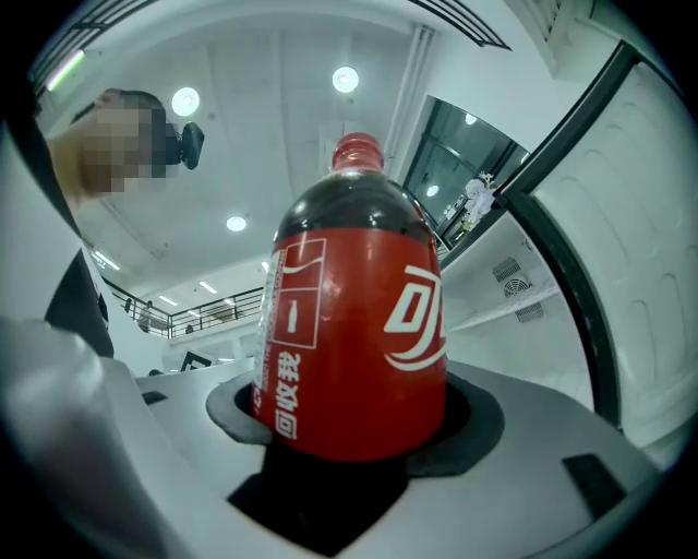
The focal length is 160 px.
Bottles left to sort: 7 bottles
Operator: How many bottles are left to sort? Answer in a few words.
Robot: 7 bottles
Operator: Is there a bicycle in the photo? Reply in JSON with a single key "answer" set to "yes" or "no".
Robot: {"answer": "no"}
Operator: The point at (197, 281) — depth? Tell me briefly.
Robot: Looks like 5.26m.
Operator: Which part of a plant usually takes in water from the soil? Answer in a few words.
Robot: The roots
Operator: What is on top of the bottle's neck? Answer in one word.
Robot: Cap
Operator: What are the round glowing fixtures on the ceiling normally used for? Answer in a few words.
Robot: Lighting the room
